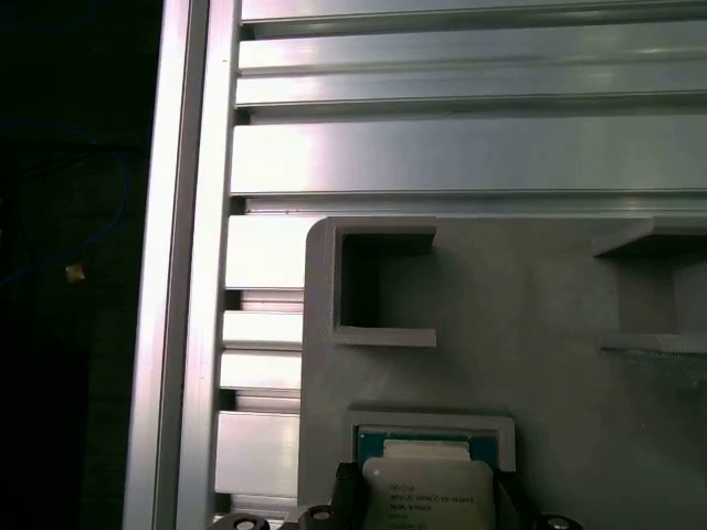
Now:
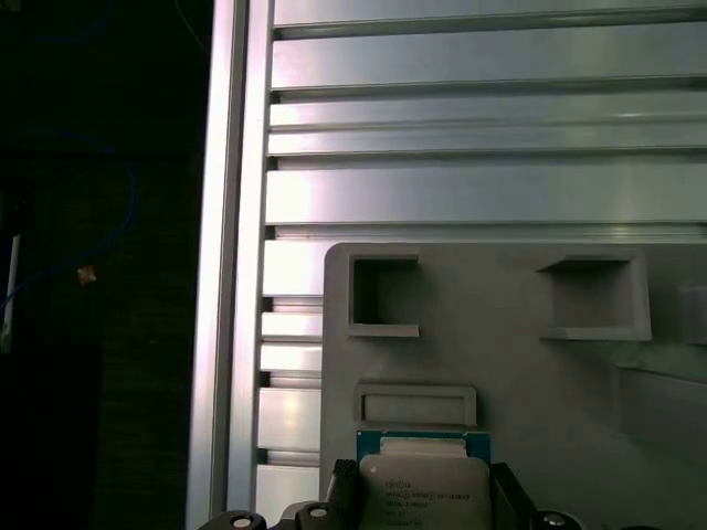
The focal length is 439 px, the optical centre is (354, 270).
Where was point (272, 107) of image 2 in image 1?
[242, 44]
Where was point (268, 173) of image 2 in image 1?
[236, 129]
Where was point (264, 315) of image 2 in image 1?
[227, 313]
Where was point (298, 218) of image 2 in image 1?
[274, 186]
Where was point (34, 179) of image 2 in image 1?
[22, 172]
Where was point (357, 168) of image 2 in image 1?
[352, 122]
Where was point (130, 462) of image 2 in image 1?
[118, 470]
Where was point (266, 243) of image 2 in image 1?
[231, 219]
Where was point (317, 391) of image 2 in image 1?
[295, 417]
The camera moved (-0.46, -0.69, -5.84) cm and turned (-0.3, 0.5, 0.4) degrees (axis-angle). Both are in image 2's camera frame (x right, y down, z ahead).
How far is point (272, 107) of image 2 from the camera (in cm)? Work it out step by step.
Same point in image 1: (242, 44)
Lens distortion: small
Corrected for the turn = (242, 44) rotated by (0.3, -0.5, -0.4) degrees = (236, 41)
Shift in y = 41 - 107 = -66 px
Pixels from centre = 41 - 270 = -229 px
Depth = (focal length × move down - pixels from centre × move ahead) / shift = (439 × (-0.69) - (-229) × (-5.84)) / (-66) = (-302.91 - 1337.36) / (-66) = -1640.27 / (-66) = 24.9 cm
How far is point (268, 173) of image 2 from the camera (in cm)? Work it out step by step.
Same point in image 1: (236, 129)
Lens distortion: small
Corrected for the turn = (236, 129) rotated by (0.3, -0.5, -0.4) degrees = (231, 127)
Shift in y = 127 - 173 = -46 px
Pixels from centre = 127 - 270 = -143 px
Depth = (focal length × move down - pixels from centre × move ahead) / shift = (439 × (-0.69) - (-143) × (-5.84)) / (-46) = (-302.91 - 835.12) / (-46) = -1138.03 / (-46) = 24.7 cm
